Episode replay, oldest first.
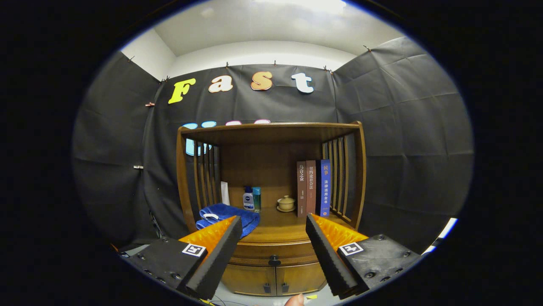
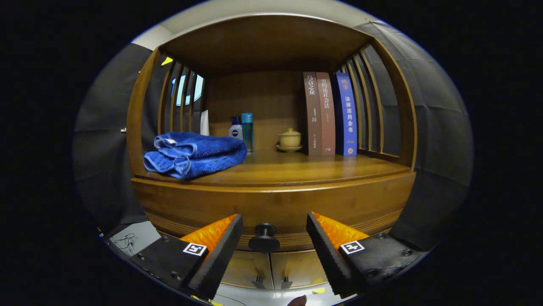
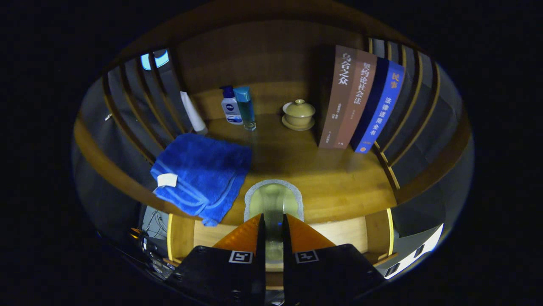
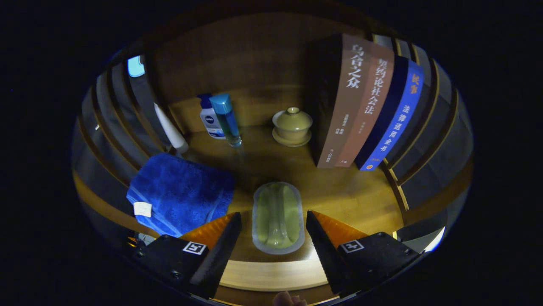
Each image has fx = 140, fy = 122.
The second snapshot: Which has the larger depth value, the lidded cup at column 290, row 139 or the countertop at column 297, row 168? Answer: The lidded cup.
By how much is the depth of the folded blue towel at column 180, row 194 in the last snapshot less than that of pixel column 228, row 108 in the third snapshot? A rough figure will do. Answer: 17 centimetres.
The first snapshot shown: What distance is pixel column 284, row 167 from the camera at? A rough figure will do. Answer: Approximately 69 centimetres.
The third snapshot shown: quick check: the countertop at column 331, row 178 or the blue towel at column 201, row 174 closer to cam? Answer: The blue towel.
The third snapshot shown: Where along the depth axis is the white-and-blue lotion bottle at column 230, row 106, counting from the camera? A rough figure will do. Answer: Approximately 33 centimetres.
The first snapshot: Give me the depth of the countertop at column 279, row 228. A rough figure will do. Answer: Approximately 44 centimetres.
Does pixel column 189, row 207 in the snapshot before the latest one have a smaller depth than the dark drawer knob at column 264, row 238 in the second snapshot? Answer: No.
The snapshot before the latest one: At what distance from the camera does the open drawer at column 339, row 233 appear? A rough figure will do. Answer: Approximately 28 centimetres.
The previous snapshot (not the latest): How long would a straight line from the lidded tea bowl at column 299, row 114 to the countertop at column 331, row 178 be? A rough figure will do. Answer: Approximately 18 centimetres.
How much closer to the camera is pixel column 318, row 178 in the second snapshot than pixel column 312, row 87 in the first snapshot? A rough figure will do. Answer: 97 centimetres.
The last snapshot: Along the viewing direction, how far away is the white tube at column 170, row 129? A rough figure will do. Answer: Approximately 25 centimetres.
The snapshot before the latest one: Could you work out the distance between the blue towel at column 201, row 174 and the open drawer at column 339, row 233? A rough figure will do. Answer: Approximately 36 centimetres.
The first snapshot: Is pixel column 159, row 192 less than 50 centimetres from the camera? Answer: No.
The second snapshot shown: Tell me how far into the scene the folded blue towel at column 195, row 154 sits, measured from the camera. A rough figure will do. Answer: Approximately 19 centimetres.
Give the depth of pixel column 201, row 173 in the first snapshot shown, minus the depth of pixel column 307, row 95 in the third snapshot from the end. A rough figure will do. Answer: 16 centimetres.
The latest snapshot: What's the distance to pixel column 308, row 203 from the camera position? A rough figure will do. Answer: Approximately 21 centimetres.
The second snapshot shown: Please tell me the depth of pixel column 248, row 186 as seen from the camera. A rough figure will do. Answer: Approximately 17 centimetres.
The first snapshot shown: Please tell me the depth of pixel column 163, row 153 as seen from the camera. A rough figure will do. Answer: Approximately 95 centimetres.
